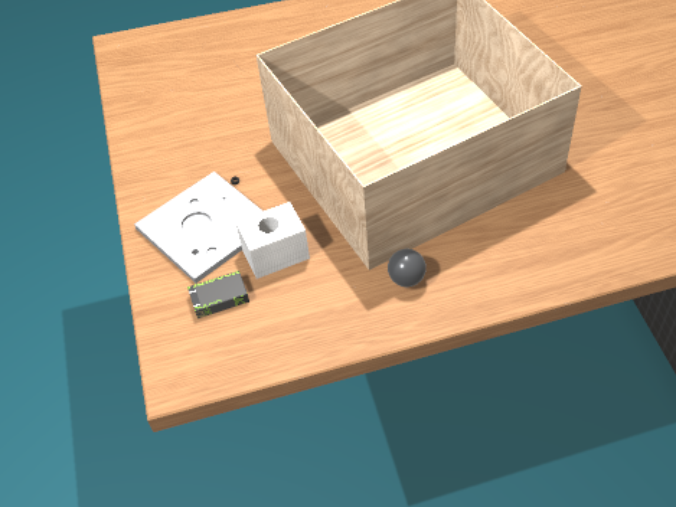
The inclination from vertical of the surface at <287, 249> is 0°.
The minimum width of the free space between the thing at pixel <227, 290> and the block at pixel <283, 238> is 15mm.
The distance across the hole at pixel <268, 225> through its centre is 23mm.
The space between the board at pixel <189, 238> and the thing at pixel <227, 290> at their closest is 13mm.
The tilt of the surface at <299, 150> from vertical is 0°.
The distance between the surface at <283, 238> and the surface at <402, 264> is 135mm.
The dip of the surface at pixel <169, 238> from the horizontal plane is 0°.
